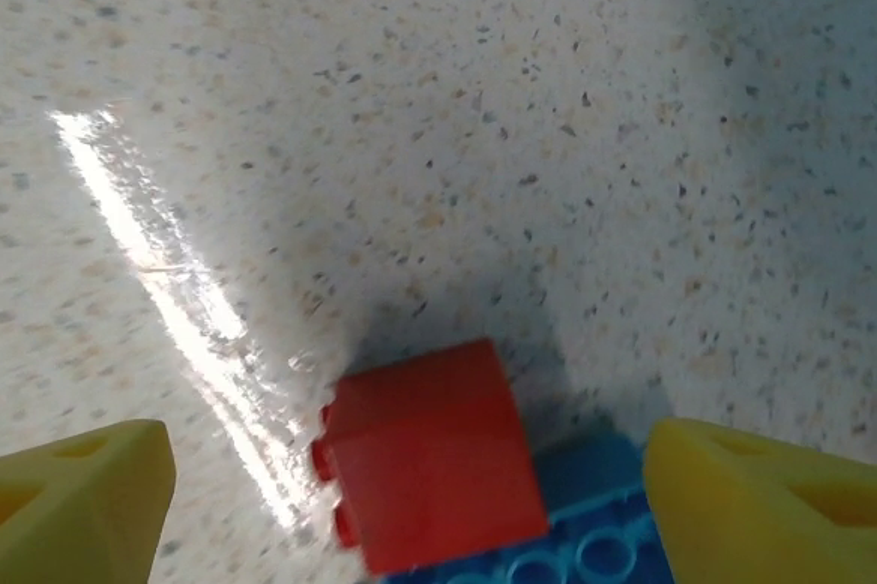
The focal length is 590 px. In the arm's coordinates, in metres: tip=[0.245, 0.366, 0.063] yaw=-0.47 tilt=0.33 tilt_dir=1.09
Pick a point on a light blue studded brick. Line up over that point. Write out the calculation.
Light blue studded brick: at (593, 547)
Going straight down, the gripper lands at: (406, 370)
Error right in the image ~ 0.041 m
Error up in the image ~ -0.040 m
Image right, in the arm's axes = (cos(yaw), sin(yaw)) = (cos(-0.47), sin(-0.47)) = (0.892, -0.453)
Image up, in the arm's axes = (-sin(yaw), cos(yaw)) = (0.453, 0.892)
Move = error right * image right + error up * image up = 0.041 * (0.892, -0.453) + (-0.040) * (0.453, 0.892) = (0.018, -0.054) m
Goal = tip + move = (0.245, 0.366) + (0.018, -0.054) = (0.263, 0.312) m
Length of the move = sqrt(0.018**2 + (-0.054)**2) = 0.057 m
Lined up to begin with (within 0.02 m)? 0.057 >= 0.02, so no
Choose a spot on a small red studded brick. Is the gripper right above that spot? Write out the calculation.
Small red studded brick: at (433, 458)
Going straight down, the gripper lands at: (406, 370)
Error right in the image ~ 0.005 m
Error up in the image ~ -0.012 m
Image right, in the arm's axes = (cos(yaw), sin(yaw)) = (cos(-0.47), sin(-0.47)) = (0.892, -0.453)
Image up, in the arm's axes = (-sin(yaw), cos(yaw)) = (0.453, 0.892)
Move = error right * image right + error up * image up = 0.005 * (0.892, -0.453) + (-0.012) * (0.453, 0.892) = (-0.001, -0.013) m
Goal = tip + move = (0.245, 0.366) + (-0.001, -0.013) = (0.244, 0.353) m
Length of the move = sqrt((-0.001)**2 + (-0.013)**2) = 0.013 m
Lined up (within 0.02 m)? 0.013 < 0.02, so yes
